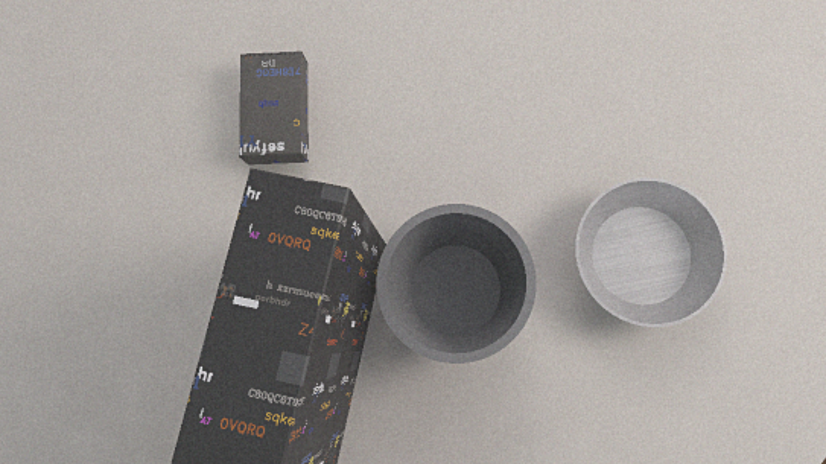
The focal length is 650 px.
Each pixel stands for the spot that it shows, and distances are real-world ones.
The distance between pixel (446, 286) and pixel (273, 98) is 14 cm.
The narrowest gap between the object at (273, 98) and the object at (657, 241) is 16 cm.
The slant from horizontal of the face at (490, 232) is 81°.
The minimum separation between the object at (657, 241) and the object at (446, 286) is 3 cm.
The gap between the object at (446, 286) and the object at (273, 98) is 8 cm.
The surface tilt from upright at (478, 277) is 90°.
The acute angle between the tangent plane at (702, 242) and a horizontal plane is 56°.
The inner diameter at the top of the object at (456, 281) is 7 cm.
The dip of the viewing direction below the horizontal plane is 80°.
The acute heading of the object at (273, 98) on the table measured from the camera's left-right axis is 88°.
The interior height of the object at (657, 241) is 2 cm.
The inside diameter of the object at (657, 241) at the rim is 8 cm.
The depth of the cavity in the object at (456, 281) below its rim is 5 cm.
